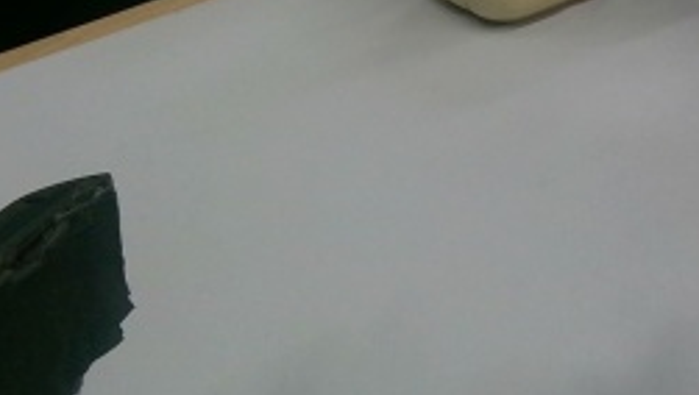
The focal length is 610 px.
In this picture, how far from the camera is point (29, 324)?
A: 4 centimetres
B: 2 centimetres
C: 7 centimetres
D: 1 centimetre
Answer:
C
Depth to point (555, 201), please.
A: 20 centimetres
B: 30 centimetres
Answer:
A
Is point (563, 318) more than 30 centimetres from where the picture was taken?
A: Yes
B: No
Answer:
B
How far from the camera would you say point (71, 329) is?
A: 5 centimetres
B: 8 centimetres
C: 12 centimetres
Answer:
B
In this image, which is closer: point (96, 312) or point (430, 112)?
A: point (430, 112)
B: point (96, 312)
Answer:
B
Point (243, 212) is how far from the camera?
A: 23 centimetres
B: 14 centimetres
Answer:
A
